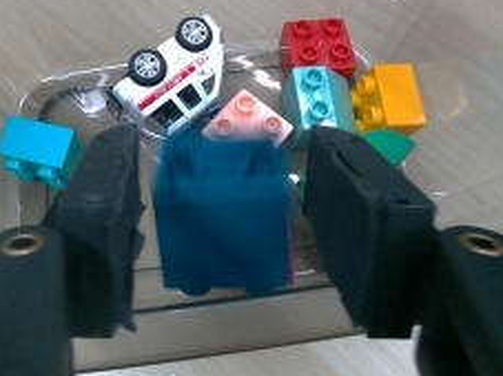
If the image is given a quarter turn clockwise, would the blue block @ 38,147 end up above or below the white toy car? Above.
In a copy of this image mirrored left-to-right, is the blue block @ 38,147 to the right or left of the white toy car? Right.
